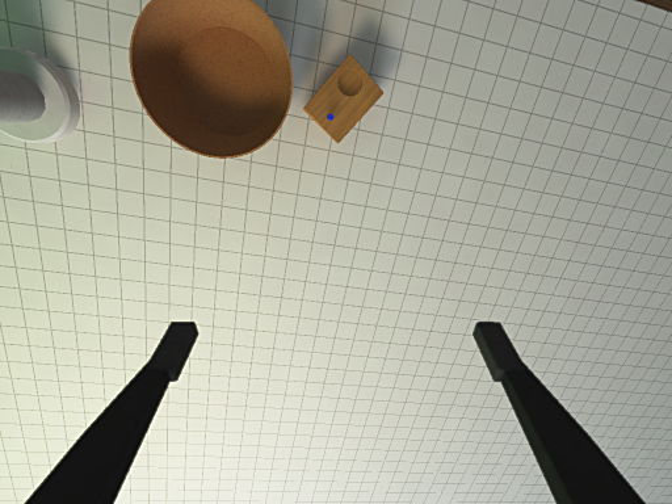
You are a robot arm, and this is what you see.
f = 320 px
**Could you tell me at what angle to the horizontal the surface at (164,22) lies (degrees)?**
Around 75 deg.

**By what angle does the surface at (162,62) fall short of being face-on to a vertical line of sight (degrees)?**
Around 66 deg.

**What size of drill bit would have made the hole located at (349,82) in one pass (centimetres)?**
Around 2.6 cm.

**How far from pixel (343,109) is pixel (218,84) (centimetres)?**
Around 14.3 cm.

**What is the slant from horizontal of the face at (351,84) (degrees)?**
Around 1 deg.

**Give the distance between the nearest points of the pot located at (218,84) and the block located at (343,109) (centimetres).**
Around 1.5 cm.

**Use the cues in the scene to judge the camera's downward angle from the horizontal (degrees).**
Around 67 deg.

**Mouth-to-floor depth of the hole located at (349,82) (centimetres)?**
Around 0.5 cm.

